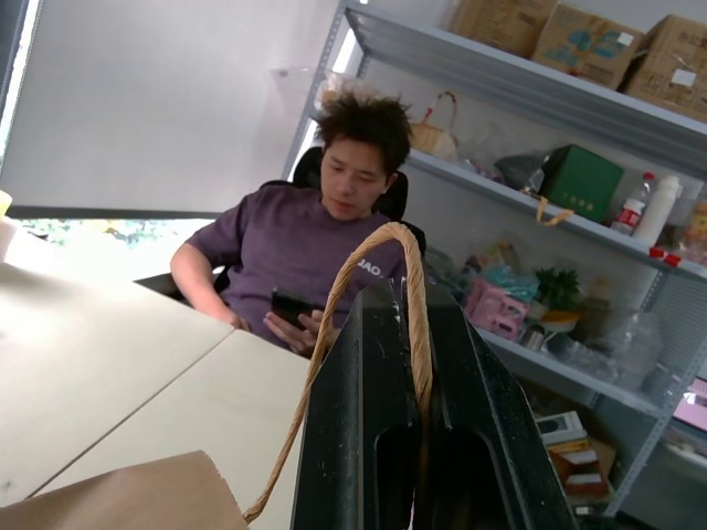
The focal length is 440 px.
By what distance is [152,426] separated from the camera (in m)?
0.391

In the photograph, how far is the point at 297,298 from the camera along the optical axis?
0.831 meters

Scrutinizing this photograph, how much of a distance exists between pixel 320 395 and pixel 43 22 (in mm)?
1030

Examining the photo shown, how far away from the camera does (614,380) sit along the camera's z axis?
1461 mm

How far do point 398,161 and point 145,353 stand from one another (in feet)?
2.175

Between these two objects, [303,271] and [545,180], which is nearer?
[303,271]

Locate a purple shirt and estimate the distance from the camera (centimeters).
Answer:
(292, 248), 96.8 centimeters

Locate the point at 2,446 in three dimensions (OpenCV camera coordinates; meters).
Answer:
(-0.251, 0.130, 0.307)

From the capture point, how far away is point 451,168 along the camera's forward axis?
4.692 ft

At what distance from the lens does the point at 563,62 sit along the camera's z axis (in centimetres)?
135.1

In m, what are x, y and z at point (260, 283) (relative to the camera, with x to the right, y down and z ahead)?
(-0.207, 0.038, 0.964)

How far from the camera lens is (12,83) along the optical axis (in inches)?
30.42

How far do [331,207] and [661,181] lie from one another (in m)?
1.093

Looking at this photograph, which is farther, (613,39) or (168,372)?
(613,39)

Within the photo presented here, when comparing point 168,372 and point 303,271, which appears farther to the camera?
point 303,271

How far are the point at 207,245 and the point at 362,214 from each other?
0.374m

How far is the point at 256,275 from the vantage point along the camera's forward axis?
0.973 m

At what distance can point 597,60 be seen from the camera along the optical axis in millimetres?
1337

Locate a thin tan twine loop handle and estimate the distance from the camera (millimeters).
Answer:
(417, 303), 73 millimeters
